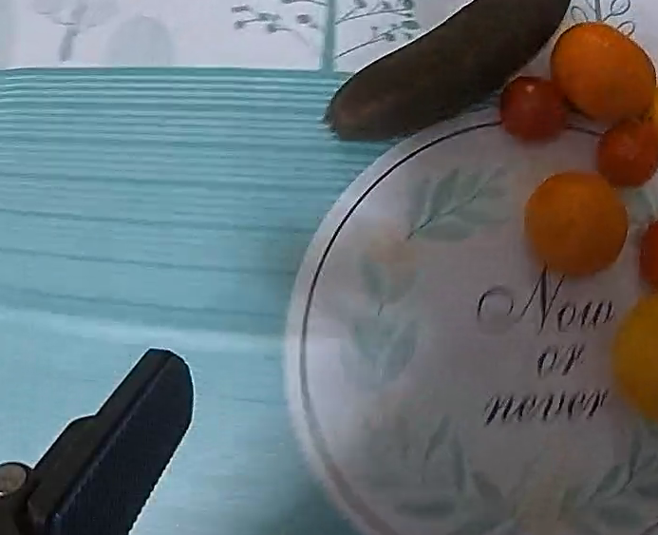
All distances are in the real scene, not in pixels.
distance between pixel (517,530) and pixel (256,353): 124 mm
distance between pixel (182,400) and pixel (81,60): 195 mm
distance between pixel (187,246) and pixel (178,253): 4 mm
farther from lens, pixel (187,246) or pixel (182,400): pixel (187,246)
pixel (517,530) vs pixel (81,60) farther: pixel (81,60)
pixel (56,346) z distance from camera: 226 mm
pixel (256,353) depth from viewpoint: 223 mm
